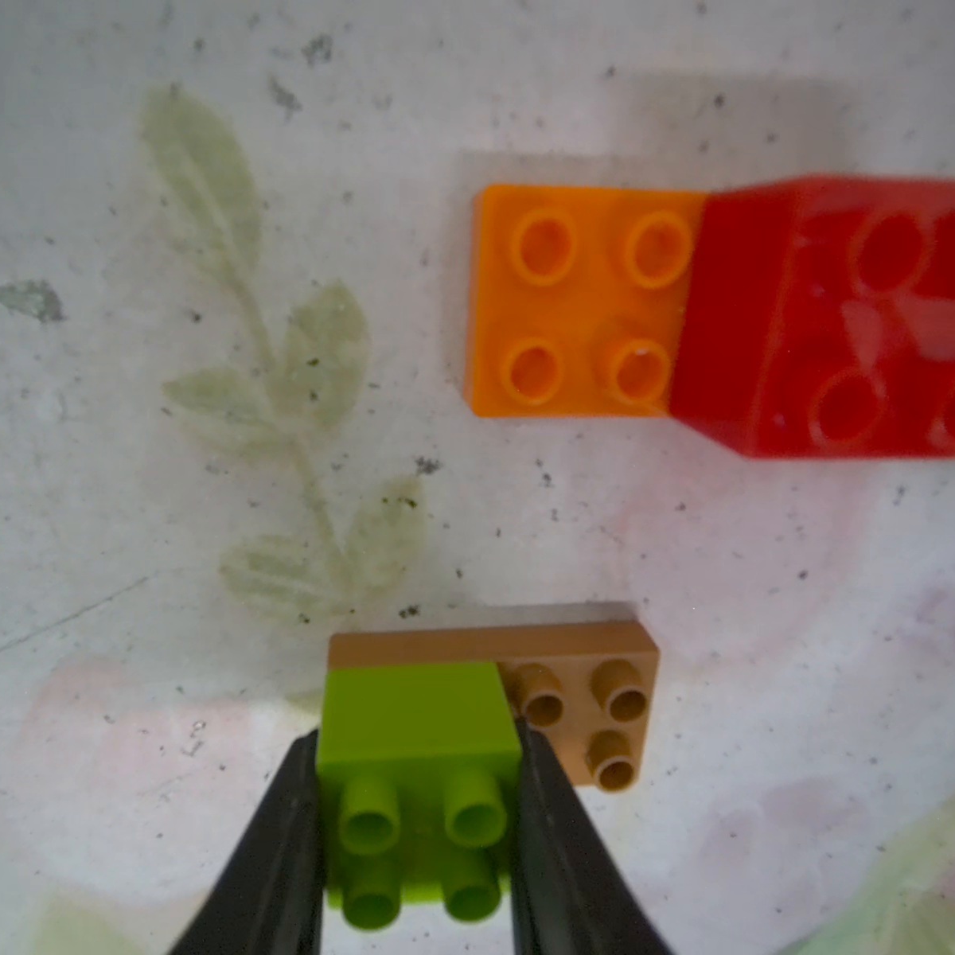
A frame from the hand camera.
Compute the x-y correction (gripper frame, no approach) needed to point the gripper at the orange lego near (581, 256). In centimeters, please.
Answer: Right by 2.4 centimeters, up by 7.8 centimeters.
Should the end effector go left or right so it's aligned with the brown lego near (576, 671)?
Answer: Right.
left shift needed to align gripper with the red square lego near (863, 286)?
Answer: No.
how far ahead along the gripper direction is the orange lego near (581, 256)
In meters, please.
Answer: 0.019 meters.
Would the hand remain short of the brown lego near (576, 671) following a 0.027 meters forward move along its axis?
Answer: No.
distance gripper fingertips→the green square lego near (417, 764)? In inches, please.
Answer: 0.6 inches.
